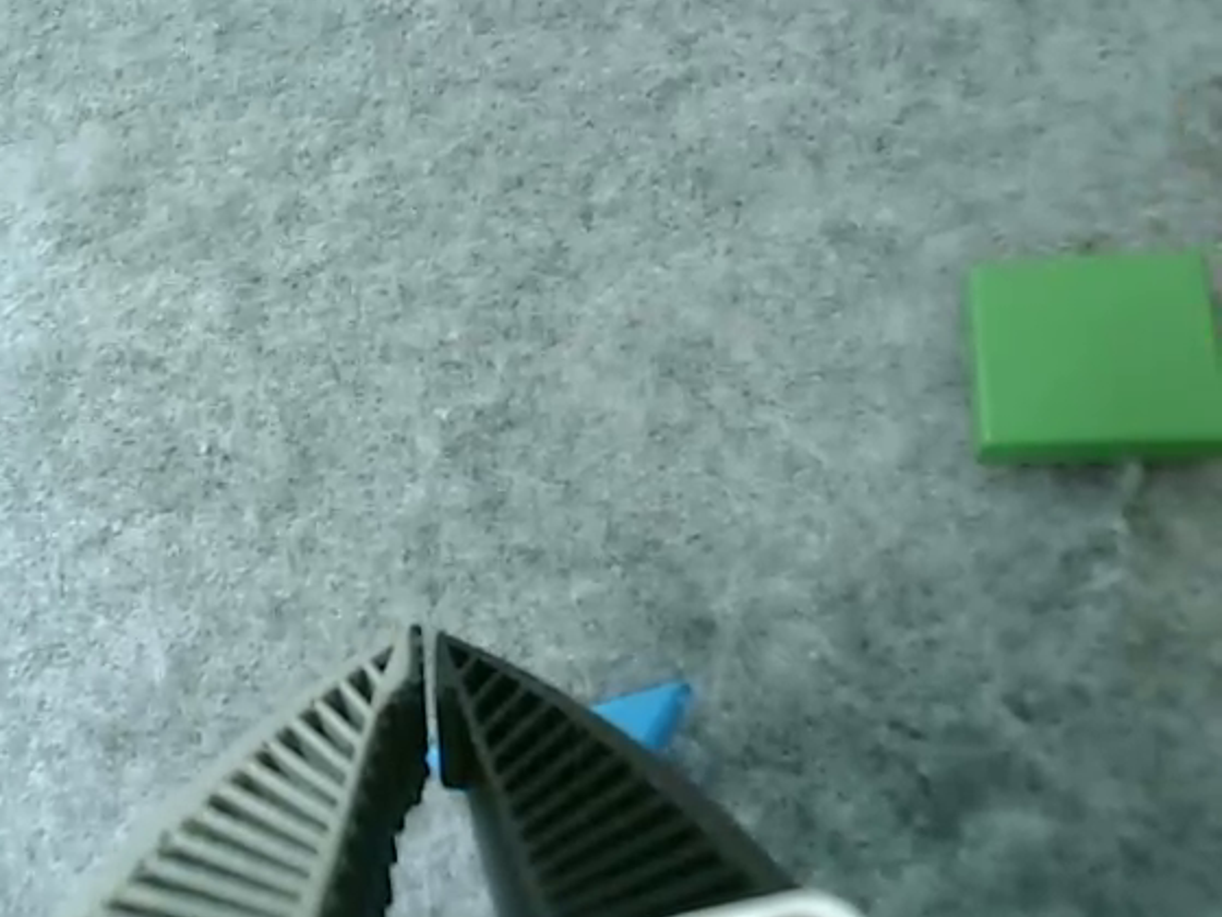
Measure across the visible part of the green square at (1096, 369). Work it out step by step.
Real span ≈ 3.5 cm
Opposite edges: (1091, 256), (1100, 459)
Span in the image = √((1100 − 1091)² + (459 − 256)²) = 203 px
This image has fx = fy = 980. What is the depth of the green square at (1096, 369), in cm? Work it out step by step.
Depth = focal length × real span ÷ span in the image = 980 × 3.5 ÷ 203 = 16.9 cm
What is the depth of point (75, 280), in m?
0.24
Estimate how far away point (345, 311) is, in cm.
21.7
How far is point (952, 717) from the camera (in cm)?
15.8
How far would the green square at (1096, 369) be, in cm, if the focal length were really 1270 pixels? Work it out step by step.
Depth = focal length × real span ÷ span in the image = 1270 × 3.5 ÷ 203 = 21.9 cm
